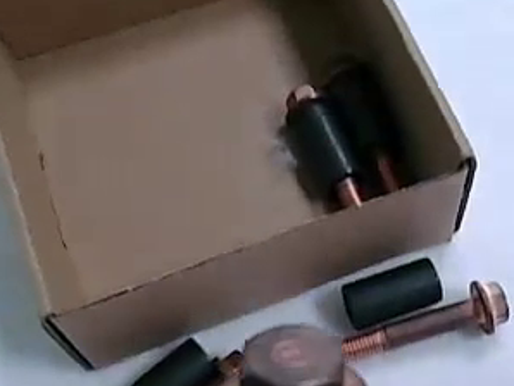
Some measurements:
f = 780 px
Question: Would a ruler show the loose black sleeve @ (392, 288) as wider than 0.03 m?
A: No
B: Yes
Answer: A

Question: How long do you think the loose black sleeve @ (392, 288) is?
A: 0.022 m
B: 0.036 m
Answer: B

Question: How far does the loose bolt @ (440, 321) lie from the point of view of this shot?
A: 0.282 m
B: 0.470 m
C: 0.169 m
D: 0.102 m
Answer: A

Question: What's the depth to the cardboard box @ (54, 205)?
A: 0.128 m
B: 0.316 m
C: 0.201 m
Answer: B

